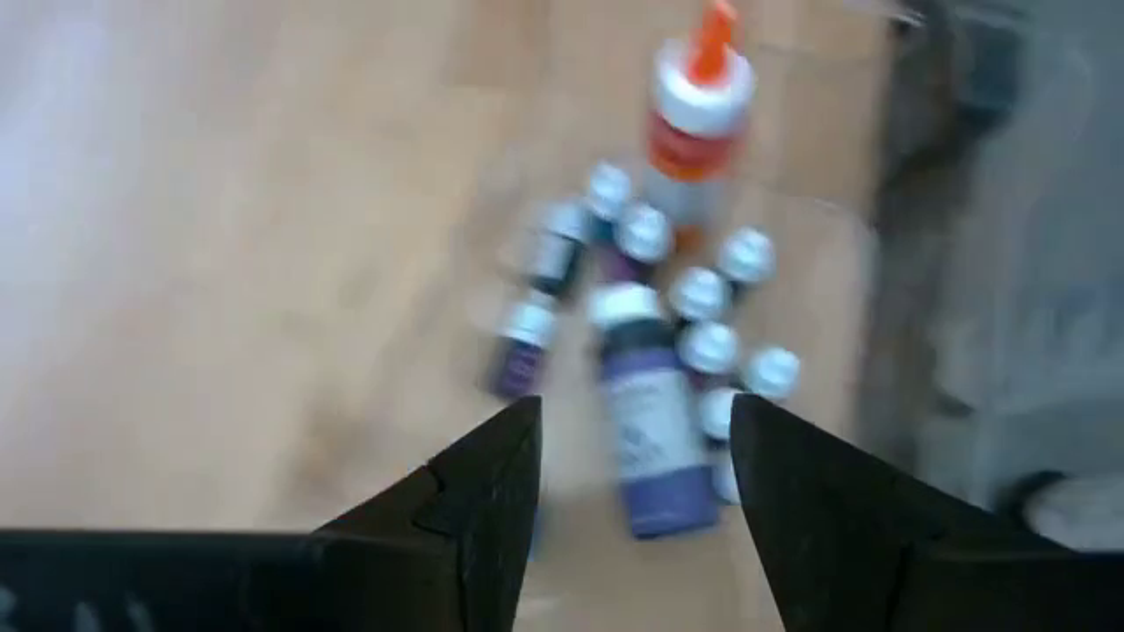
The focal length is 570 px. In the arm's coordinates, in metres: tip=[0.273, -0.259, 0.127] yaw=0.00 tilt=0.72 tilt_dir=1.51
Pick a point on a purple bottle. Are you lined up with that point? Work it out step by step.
Purple bottle: at (641, 236)
Going straight down, the gripper lands at: (578, 486)
Error right in the image ≈ 0.023 m
Error up in the image ≈ 0.090 m
Image right, in the arm's axes = (cos(yaw), sin(yaw)) = (cos(0.00), sin(0.00)) = (1.000, 0.000)
Image up, in the arm's axes = (-sin(yaw), cos(yaw)) = (0.000, 1.000)
Move = error right × image right + error up × image up = 0.023 × (1.000, 0.000) + 0.090 × (0.000, 1.000) = (0.023, 0.090) m
Goal = tip + move = (0.273, -0.259) + (0.023, 0.090) = (0.296, -0.169) m
Length of the move = √(0.023² + 0.090²) = 0.093 m
Lined up (within 0.02 m)? 0.093 ≥ 0.02, so no
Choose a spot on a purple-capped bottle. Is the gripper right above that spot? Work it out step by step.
Purple-capped bottle: at (645, 388)
Going straight down, the gripper lands at: (578, 486)
Error right in the image ≈ 0.022 m
Error up in the image ≈ 0.030 m
Image right, in the arm's axes = (cos(yaw), sin(yaw)) = (cos(0.00), sin(0.00)) = (1.000, 0.000)
Image up, in the arm's axes = (-sin(yaw), cos(yaw)) = (0.000, 1.000)
Move = error right × image right + error up × image up = 0.022 × (1.000, 0.000) + 0.030 × (0.000, 1.000) = (0.022, 0.030) m
Goal = tip + move = (0.273, -0.259) + (0.022, 0.030) = (0.295, -0.229) m
Length of the move = √(0.022² + 0.030²) = 0.037 m
Lined up (within 0.02 m)? 0.037 ≥ 0.02, so no
